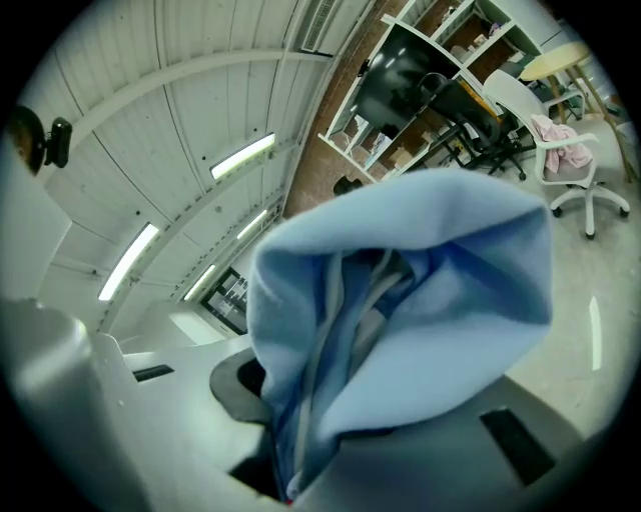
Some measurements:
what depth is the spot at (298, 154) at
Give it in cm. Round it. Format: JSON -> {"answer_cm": 339}
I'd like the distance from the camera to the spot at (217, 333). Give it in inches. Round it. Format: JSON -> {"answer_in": 148}
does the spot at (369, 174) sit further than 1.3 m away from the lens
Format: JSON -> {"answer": true}
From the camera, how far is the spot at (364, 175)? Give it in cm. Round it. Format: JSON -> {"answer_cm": 301}
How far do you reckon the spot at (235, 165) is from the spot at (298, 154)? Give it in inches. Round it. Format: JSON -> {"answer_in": 81}
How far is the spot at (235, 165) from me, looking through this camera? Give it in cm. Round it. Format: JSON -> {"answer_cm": 187}
